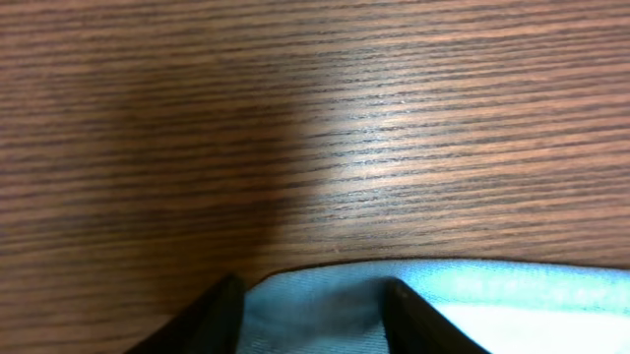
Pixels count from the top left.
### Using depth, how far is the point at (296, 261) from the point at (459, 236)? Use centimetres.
Straight line: 5.2 cm.

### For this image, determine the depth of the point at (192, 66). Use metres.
The point at (192, 66) sits about 0.091 m away.

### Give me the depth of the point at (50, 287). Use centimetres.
9.5 cm or so.

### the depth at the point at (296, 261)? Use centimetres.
Maybe 9.9 cm.

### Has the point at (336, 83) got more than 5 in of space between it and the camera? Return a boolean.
false

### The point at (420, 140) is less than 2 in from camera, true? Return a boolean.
false

